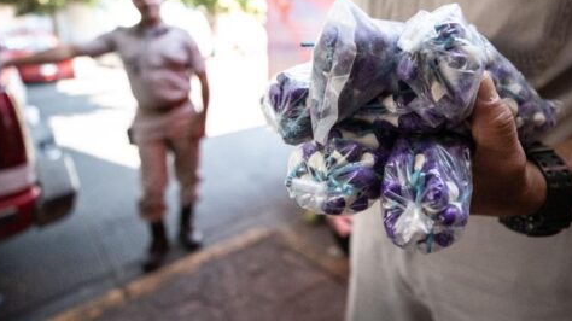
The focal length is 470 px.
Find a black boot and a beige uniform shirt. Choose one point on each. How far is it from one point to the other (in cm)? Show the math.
Black boot: pixel (156, 247), depth ≈ 285.6 cm
Beige uniform shirt: pixel (155, 75), depth ≈ 277.3 cm
Gap across the image ≈ 104.7 cm
Depth gap = 285.6 - 277.3 = 8.3 cm
Total distance = √(gap across the image² + depth gap²) = √(104.7² + 8.3²) = 105.0 cm
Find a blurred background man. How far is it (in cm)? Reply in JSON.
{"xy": [156, 108], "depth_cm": 284.5}
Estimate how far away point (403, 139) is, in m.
0.911
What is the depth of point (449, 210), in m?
0.845
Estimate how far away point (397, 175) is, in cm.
86.9
